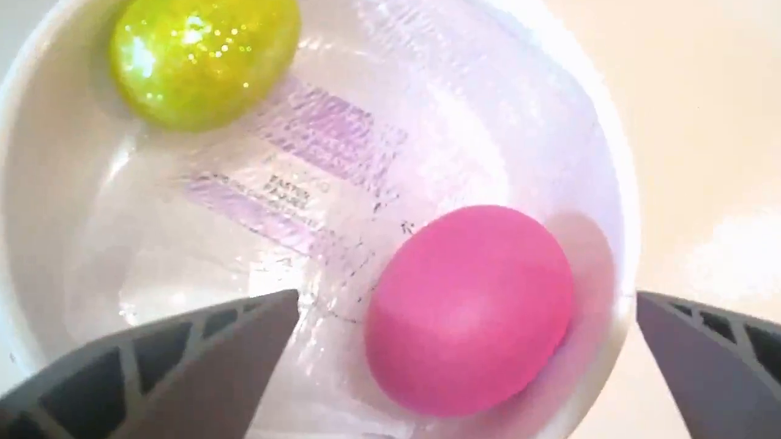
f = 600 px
Should I advise someone starting from the pink egg at pixel column 475, row 299 to search to the right in the image for the green egg at pixel column 203, row 43?
A: no B: yes
A
Ignoring the half of the frame that the green egg at pixel column 203, row 43 is in, which half remains to look at, left or right?
A: left B: right
B
